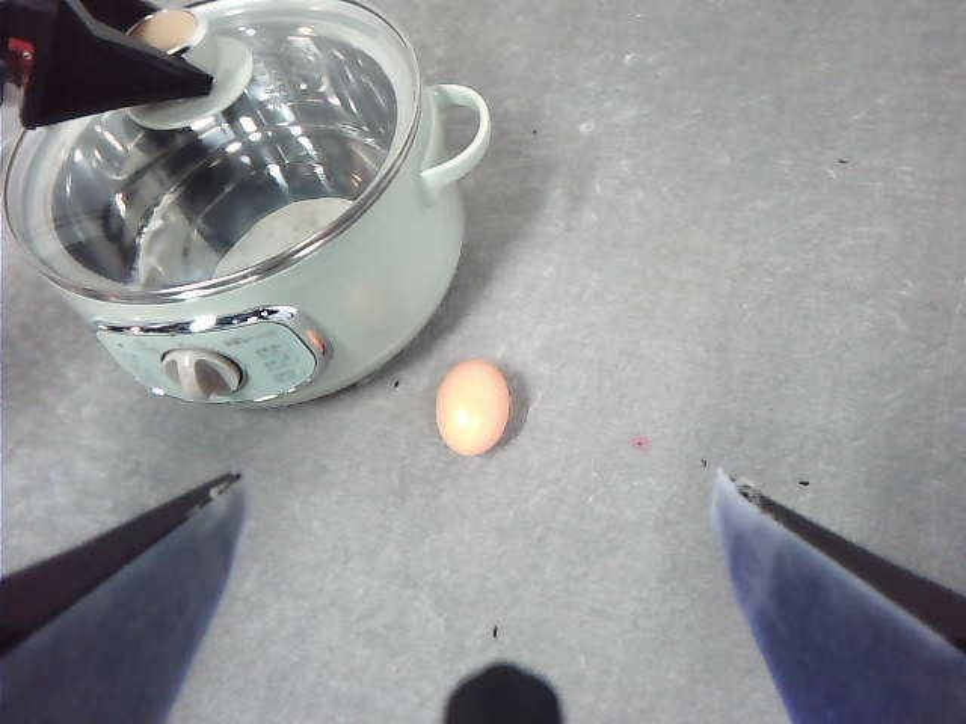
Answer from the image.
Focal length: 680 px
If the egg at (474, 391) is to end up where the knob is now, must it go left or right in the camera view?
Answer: left
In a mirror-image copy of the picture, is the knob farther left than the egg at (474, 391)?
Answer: no
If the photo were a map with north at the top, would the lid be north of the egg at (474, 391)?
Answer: yes
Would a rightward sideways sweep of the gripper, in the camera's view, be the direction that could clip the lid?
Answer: no
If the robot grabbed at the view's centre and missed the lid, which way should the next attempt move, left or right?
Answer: left
